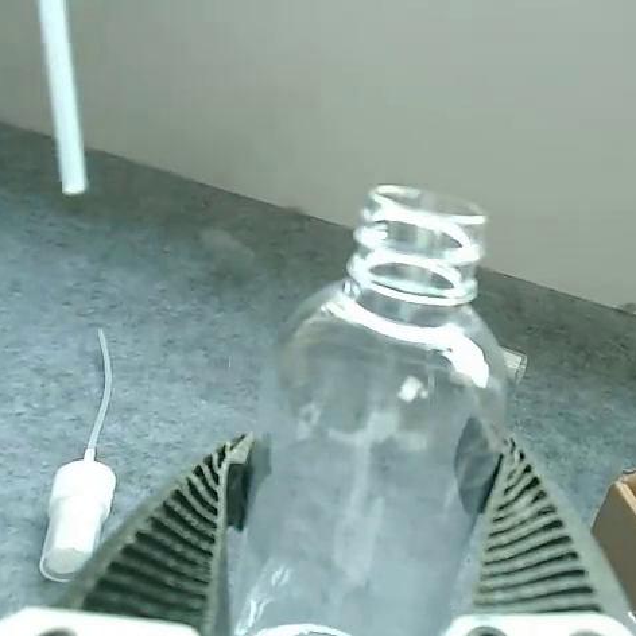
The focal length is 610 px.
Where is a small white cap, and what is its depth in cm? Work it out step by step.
Location: (82, 488)
Endpoints: (49, 515), (101, 526)
Size in the image = sqrt((101 - 49)**2 + (526 - 515)**2) = 53 px
True size ~ 1.9 cm
Depth = focal length * true size / size in the image = 610 * 1.9 / 53 = 21.9 cm
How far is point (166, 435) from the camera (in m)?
0.284
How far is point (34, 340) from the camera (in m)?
0.329
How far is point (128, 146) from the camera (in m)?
0.560
